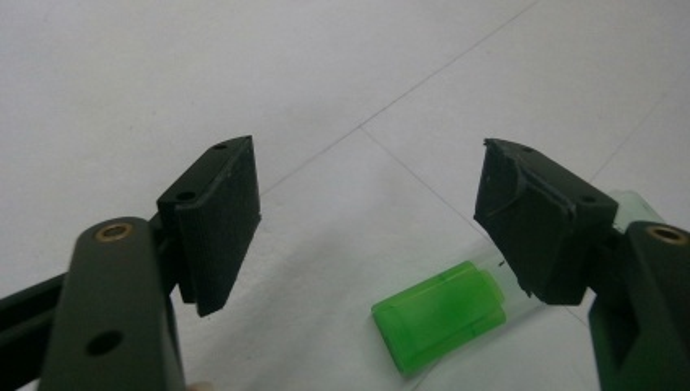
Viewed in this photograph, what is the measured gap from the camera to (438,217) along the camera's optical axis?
0.488 feet

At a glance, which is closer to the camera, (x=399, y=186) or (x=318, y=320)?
(x=318, y=320)

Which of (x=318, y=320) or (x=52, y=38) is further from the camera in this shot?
(x=52, y=38)

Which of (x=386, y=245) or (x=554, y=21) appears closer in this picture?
(x=386, y=245)

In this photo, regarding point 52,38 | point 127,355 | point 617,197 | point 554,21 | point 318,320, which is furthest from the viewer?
point 554,21

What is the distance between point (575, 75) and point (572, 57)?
1.5 cm

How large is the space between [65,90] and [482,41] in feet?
0.739

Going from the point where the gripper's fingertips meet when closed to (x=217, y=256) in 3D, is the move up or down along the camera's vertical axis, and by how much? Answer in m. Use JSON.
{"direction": "down", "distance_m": 0.019}

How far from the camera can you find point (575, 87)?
188mm

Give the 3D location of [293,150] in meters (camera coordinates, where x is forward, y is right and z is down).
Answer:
(0.164, -0.024, -0.021)

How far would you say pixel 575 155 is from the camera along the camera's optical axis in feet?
0.545

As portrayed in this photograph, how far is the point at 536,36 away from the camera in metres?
0.207

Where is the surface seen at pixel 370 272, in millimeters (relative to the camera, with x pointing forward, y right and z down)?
(137, 10, 30)

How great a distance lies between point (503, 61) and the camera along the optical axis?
196 millimetres

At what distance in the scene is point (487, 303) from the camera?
0.402ft

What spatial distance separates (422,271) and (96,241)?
106mm

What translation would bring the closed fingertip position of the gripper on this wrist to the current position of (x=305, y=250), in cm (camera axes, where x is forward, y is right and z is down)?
(3.4, -2.1, 2.6)

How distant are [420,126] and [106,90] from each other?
16.0cm

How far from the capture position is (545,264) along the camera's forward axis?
3.26 inches

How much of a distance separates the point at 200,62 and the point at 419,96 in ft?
0.387

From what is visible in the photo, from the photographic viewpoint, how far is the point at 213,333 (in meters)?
0.126

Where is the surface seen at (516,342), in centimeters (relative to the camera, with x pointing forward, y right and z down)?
(12.6, 6.1, 5.3)

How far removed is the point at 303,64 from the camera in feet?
0.627

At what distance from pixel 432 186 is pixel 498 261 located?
4.1cm

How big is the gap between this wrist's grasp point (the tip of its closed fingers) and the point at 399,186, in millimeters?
52

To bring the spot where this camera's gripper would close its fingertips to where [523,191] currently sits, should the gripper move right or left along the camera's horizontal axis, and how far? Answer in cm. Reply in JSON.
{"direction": "right", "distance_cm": 4.1}

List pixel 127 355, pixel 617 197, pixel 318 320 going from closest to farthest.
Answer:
pixel 127 355 → pixel 318 320 → pixel 617 197
